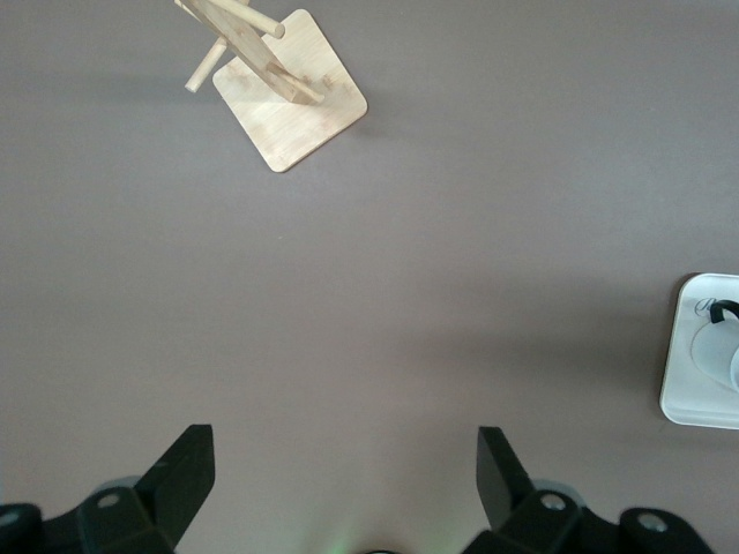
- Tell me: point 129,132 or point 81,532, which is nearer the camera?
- Point 81,532
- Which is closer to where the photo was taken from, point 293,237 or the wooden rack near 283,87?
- The wooden rack near 283,87
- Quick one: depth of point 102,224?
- 0.660m
